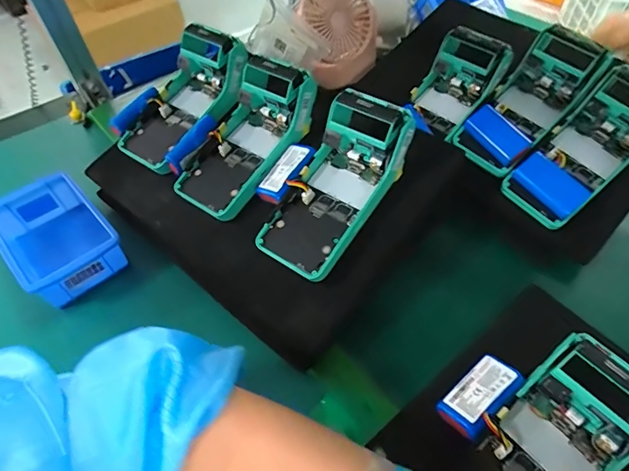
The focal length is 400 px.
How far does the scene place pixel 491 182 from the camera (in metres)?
0.43

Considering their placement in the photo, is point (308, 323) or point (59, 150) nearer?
point (308, 323)

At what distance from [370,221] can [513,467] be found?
22.1cm

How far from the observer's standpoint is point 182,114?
0.45 meters

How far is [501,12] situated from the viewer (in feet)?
2.34

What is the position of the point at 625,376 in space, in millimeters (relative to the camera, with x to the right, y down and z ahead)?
(216, 98, 277)

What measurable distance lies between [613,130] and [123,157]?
520 mm

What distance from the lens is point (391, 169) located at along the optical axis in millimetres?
363

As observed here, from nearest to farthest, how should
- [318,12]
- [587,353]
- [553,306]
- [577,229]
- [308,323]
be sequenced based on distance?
[587,353], [308,323], [553,306], [577,229], [318,12]

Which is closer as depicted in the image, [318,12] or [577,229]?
[577,229]

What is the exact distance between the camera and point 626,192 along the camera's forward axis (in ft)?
1.37

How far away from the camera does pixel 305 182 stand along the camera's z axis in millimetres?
388

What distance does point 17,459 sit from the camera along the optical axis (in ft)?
0.56

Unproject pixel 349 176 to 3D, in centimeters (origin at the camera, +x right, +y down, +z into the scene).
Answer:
(3.4, -5.8, 39.0)

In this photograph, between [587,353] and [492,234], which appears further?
[492,234]

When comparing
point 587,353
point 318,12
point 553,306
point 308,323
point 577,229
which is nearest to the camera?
point 587,353

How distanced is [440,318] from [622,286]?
0.970ft

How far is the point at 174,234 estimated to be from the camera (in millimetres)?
407

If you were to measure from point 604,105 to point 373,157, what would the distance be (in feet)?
0.83

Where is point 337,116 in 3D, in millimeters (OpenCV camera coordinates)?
(21, -109, 367)

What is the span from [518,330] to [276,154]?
0.28 metres

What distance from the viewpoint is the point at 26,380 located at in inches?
7.97

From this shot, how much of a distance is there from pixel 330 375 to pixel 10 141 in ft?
1.70
